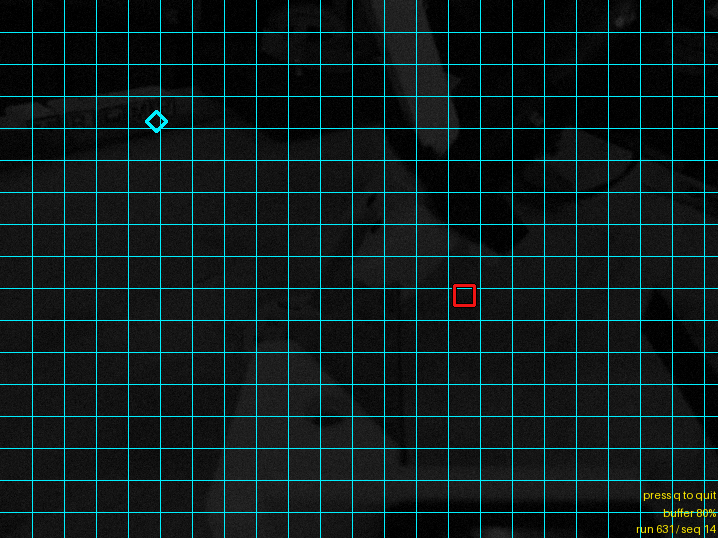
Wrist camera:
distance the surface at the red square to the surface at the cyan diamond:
15.1 inches.
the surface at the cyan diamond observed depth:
23.8 inches.
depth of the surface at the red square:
18.7 inches.
